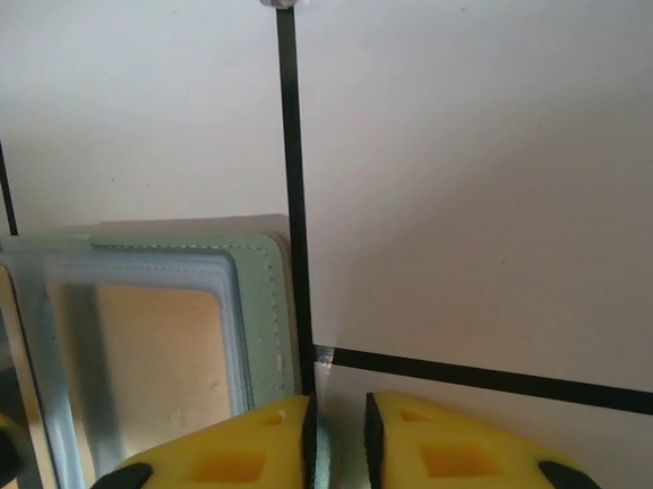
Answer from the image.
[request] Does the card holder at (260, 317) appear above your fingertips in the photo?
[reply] yes
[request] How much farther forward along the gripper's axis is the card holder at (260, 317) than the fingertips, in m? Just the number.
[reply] 0.013
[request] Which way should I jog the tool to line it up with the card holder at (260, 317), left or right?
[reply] left
